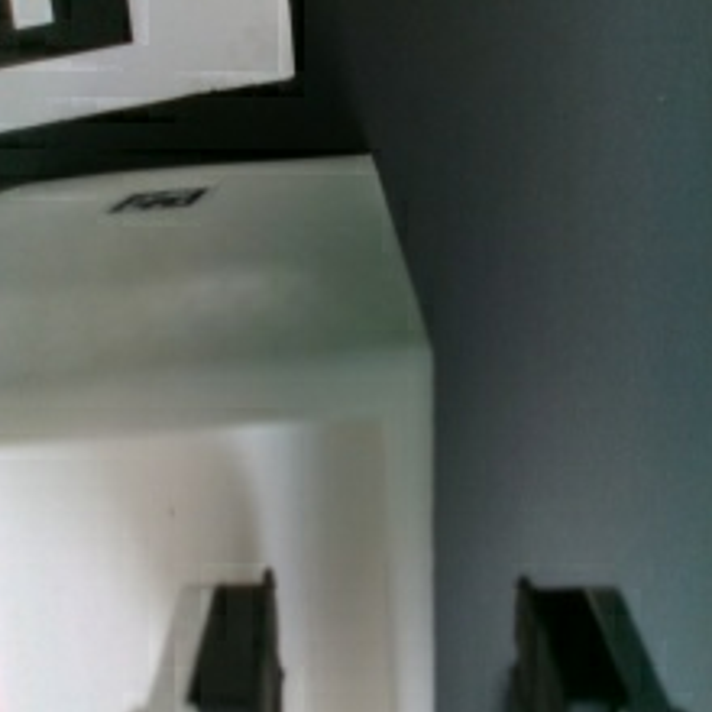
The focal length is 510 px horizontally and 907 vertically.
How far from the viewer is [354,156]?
0.173m

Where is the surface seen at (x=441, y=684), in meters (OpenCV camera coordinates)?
(0.035, 0.075, 0.207)

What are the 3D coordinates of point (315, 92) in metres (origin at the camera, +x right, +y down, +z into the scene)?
(-0.013, -0.049, 0.170)

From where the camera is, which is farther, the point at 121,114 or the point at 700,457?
the point at 700,457

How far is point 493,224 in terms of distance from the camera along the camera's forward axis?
178 millimetres

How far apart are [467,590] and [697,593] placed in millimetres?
93

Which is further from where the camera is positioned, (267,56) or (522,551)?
(522,551)

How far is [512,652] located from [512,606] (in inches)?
0.45

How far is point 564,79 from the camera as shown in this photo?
17.1 cm

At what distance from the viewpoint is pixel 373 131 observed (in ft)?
0.566

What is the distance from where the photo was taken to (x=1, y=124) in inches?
6.66

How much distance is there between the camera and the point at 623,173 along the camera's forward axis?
0.579 feet

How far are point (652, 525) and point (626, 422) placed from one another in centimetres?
2.8

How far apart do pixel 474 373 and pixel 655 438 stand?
0.071 metres

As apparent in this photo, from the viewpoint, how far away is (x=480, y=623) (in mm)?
203

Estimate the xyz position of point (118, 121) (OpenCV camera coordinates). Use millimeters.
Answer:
(-79, -44, 171)

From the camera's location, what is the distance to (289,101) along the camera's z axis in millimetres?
170

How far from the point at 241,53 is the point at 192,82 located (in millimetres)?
17

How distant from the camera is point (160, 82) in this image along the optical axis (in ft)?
0.554

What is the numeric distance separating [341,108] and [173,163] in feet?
0.190

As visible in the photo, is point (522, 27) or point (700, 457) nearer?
point (522, 27)
